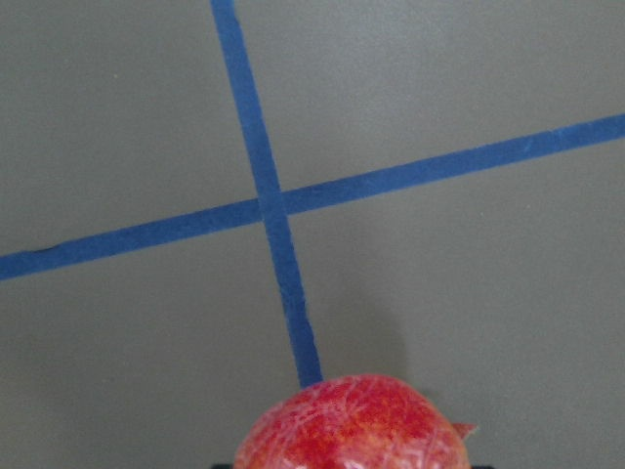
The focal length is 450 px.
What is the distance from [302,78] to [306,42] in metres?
0.016

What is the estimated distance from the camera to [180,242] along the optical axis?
0.609 ft

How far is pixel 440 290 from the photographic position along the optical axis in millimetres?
186

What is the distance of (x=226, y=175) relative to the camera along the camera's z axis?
0.187m

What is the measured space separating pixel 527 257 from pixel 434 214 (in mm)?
43

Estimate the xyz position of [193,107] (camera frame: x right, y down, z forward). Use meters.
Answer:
(-0.050, -0.052, 0.188)

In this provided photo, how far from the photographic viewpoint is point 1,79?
0.617 ft

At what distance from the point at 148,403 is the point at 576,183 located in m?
0.199

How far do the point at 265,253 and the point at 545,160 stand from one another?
0.405 feet

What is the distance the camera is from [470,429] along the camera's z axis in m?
0.181

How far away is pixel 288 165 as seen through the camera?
188 mm

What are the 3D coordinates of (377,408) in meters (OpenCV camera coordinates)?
(0.020, 0.054, 0.138)

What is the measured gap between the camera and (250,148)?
0.188 metres

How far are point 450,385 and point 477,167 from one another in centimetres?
9.1

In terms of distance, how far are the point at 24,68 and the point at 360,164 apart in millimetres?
147

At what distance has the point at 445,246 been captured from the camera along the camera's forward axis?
0.187m

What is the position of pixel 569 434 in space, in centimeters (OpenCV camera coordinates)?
(10.5, 8.2, 18.4)

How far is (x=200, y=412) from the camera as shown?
18.3 cm
